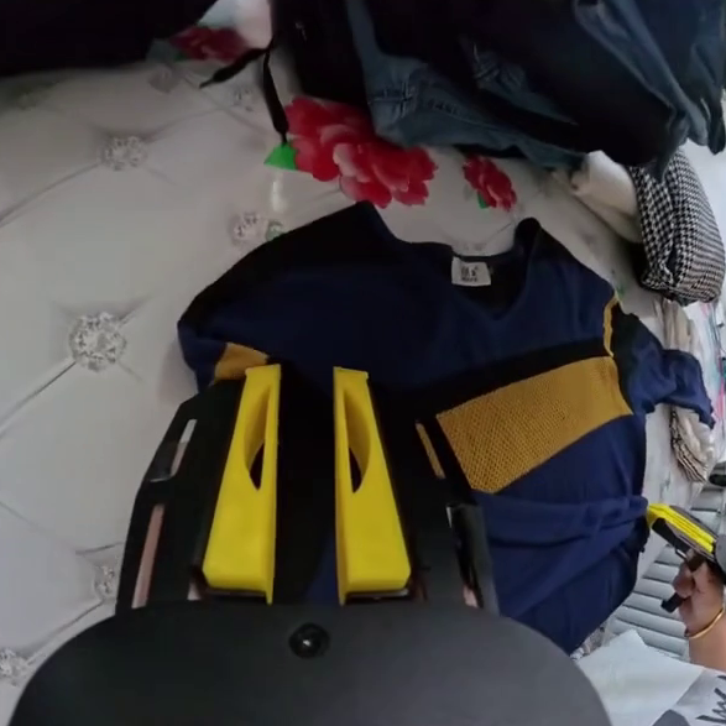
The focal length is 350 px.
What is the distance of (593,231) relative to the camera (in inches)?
17.11

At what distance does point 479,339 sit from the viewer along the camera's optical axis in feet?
0.847

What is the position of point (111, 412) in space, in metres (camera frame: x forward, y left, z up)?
(0.146, 0.127, -0.025)

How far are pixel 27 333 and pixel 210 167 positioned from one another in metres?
0.153

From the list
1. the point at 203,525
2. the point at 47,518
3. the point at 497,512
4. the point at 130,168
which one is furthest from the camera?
the point at 497,512

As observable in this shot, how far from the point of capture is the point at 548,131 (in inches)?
11.36

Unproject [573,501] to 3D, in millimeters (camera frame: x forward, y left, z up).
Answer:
(290, -207, -130)

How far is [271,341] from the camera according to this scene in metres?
0.177

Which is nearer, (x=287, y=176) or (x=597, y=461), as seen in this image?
(x=287, y=176)

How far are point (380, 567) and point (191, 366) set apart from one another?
0.450ft

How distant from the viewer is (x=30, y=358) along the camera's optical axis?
0.128 metres

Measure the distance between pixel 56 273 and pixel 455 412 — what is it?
0.881ft

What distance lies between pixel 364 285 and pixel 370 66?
174mm

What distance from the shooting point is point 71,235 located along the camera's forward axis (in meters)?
0.146

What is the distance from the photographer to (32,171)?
13.4cm

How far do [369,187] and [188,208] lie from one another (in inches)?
5.36

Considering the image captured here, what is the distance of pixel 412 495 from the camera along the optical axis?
7.8 centimetres

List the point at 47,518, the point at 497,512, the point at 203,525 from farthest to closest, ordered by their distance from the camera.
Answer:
the point at 497,512 > the point at 47,518 > the point at 203,525

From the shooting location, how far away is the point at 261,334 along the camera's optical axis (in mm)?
176

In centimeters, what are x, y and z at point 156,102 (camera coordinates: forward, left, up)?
(18.1, 14.3, 19.4)

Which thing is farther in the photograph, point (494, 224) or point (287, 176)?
point (494, 224)

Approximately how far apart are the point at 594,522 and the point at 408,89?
0.422 metres

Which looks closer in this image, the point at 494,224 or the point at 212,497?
the point at 212,497
